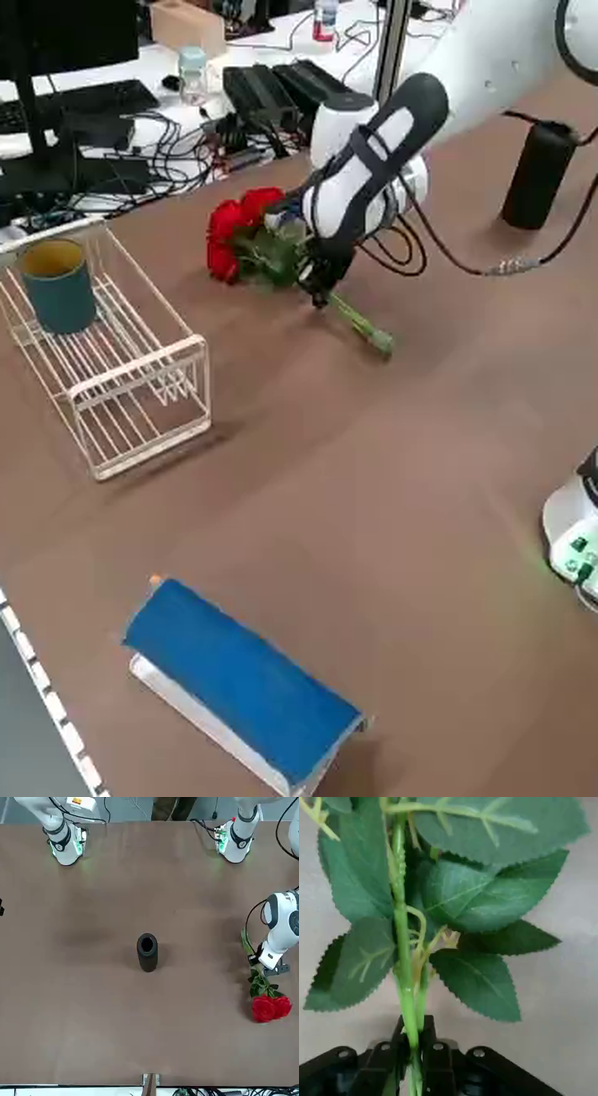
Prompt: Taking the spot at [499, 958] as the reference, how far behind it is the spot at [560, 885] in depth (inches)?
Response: 2

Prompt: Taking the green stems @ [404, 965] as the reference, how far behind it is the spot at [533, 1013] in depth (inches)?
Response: 3

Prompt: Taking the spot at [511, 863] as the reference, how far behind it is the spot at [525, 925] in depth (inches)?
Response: 2

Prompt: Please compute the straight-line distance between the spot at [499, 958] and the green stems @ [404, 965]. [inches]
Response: 2

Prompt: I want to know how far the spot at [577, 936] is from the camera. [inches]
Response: 7

